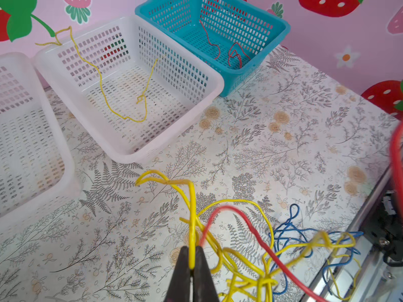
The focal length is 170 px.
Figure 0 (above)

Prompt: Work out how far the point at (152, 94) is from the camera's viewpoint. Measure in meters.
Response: 0.457 m

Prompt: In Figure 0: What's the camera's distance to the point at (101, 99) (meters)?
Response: 0.436 m

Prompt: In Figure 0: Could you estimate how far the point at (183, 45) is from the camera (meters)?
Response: 0.401 m

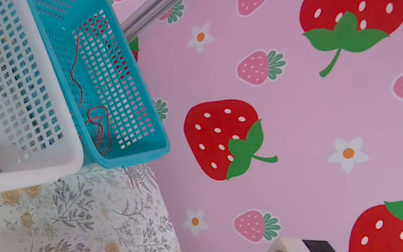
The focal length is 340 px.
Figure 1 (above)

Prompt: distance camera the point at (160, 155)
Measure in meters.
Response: 0.616 m

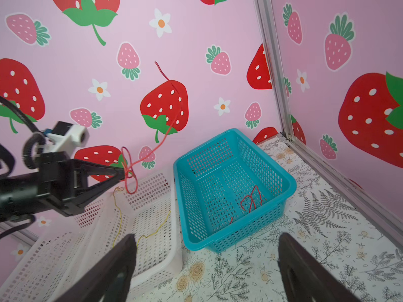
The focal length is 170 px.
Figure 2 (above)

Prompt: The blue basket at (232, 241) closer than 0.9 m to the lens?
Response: Yep

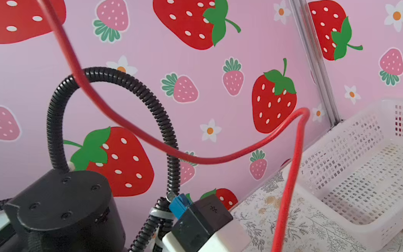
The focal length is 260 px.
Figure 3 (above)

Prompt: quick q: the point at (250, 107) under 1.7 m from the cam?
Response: Yep

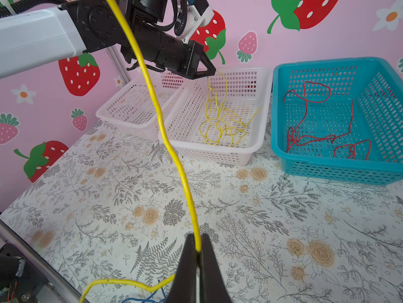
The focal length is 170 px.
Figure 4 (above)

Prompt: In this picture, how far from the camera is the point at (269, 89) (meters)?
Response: 0.457 m

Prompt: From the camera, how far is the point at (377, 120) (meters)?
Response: 0.408 m

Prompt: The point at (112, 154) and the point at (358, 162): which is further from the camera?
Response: The point at (112, 154)

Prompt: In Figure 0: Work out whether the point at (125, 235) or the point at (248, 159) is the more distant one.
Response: The point at (248, 159)

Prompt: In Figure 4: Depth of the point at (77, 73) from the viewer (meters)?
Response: 0.707 m

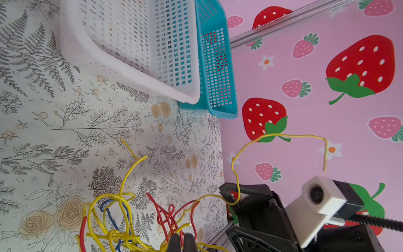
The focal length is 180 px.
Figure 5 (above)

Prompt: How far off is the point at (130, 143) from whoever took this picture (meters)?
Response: 0.330 m

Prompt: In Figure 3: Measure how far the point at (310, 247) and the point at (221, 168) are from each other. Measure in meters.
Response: 0.351 m

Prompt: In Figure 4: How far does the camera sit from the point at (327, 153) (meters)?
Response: 0.420 m

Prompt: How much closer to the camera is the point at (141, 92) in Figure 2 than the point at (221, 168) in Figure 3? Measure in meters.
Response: 0.203 m

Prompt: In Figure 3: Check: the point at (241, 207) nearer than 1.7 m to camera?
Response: Yep

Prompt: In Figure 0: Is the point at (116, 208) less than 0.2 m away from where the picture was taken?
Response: Nope

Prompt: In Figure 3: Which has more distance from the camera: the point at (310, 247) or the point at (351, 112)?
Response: The point at (351, 112)

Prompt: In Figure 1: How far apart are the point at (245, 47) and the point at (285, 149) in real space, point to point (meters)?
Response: 0.223 m

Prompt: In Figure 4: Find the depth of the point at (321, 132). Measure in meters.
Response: 0.462 m

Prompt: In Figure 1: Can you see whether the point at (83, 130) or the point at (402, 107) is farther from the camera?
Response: The point at (402, 107)

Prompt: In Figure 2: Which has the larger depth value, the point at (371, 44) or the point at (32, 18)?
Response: The point at (32, 18)

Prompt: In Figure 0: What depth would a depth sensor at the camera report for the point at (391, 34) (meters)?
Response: 0.468 m

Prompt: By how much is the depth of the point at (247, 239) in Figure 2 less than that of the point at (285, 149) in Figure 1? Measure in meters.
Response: 0.358 m

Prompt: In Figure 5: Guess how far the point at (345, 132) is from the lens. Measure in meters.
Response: 0.650 m

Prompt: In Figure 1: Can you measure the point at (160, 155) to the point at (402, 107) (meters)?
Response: 0.428 m

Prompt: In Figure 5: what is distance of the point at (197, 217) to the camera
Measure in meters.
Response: 0.513 m

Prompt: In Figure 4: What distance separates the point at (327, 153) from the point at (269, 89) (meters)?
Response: 0.208 m

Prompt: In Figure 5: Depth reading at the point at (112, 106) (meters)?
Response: 0.309 m

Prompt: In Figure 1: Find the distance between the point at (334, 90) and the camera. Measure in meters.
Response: 0.743 m

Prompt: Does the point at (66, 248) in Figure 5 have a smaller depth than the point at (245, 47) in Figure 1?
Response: Yep

